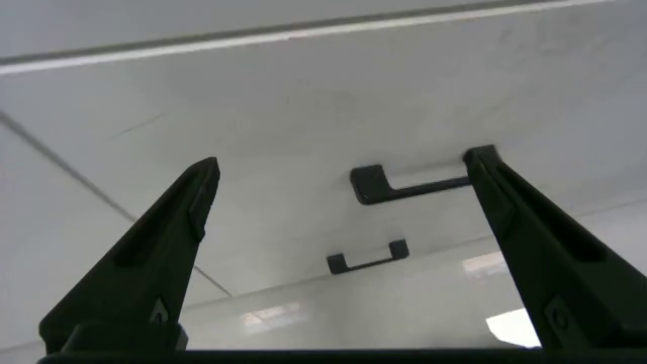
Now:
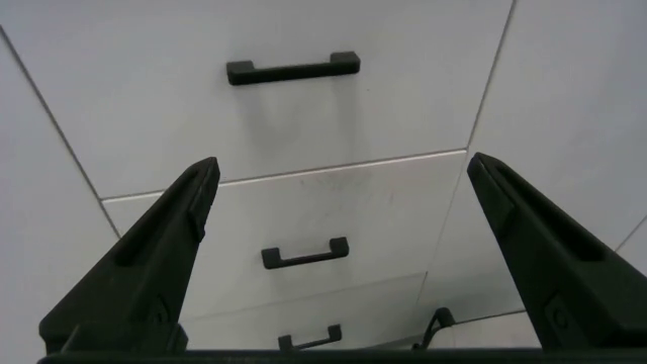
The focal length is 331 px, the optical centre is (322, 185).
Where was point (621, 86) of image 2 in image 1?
out of view
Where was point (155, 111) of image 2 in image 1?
out of view
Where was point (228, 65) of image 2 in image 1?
out of view
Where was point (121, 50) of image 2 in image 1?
out of view
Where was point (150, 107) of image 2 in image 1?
out of view
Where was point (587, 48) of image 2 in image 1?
out of view
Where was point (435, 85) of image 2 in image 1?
out of view
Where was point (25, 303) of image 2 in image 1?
out of view
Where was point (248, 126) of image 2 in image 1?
out of view
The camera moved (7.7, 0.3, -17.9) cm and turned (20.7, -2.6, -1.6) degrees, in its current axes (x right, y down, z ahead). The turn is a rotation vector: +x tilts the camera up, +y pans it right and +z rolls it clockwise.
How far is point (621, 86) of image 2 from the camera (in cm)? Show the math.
Match in image 1: out of view, so can't triangulate
Depth by eye ~ 35.9 cm
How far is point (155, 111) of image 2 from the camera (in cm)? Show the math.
Match in image 1: out of view, so can't triangulate
Depth by eye ~ 26.2 cm
